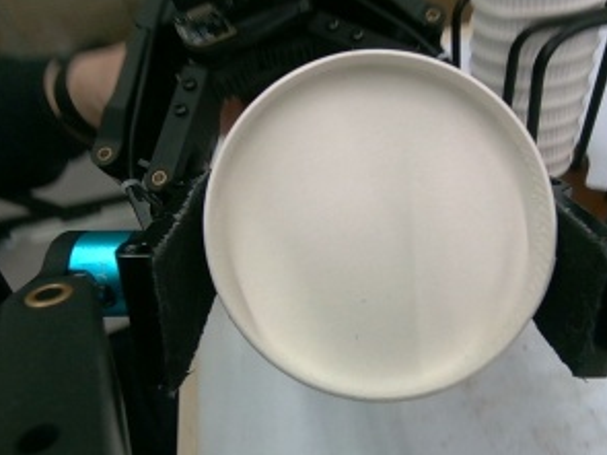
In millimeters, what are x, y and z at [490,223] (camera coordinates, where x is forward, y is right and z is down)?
(80, 34, -1)

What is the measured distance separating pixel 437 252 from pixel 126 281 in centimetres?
5.4

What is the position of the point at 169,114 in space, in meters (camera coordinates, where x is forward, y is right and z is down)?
(0.153, -0.045, -0.038)

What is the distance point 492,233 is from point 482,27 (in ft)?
0.779

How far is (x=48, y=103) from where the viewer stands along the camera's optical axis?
276mm

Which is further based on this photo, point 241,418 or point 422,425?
point 241,418

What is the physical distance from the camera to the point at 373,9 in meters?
0.158

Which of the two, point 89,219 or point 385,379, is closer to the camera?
point 385,379

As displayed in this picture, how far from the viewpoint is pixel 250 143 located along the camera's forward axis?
0.085 m

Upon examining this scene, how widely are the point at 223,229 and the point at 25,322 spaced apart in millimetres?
34

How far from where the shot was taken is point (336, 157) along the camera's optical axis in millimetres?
83

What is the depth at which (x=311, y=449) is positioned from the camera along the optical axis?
219mm

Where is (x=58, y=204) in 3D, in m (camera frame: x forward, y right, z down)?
(1.578, -0.842, -0.078)

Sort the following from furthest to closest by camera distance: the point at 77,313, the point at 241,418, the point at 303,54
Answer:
1. the point at 241,418
2. the point at 303,54
3. the point at 77,313

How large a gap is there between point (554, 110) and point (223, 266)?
0.273 metres

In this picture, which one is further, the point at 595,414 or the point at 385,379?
the point at 595,414

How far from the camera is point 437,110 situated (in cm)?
8.2

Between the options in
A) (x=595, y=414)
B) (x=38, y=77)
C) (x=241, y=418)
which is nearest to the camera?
(x=595, y=414)

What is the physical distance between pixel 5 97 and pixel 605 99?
1.570 ft

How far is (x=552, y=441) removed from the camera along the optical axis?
0.653 ft

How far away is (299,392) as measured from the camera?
24.4 cm

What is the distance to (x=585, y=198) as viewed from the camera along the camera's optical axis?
0.291m

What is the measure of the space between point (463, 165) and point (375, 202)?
18 millimetres
